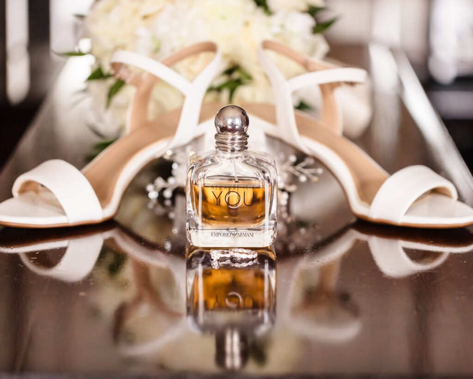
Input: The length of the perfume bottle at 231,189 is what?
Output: 109 mm or so.
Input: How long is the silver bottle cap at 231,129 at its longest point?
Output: About 36 mm, I think.
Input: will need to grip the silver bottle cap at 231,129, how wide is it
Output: Roughly 25 mm.
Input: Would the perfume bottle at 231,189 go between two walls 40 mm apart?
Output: no
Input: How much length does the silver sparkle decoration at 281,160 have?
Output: Maybe 171 mm.
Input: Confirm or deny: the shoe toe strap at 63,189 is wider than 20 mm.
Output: yes
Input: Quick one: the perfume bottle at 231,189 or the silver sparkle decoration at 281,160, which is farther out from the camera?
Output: That would be the silver sparkle decoration.
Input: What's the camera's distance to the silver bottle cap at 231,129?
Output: Around 703 mm.
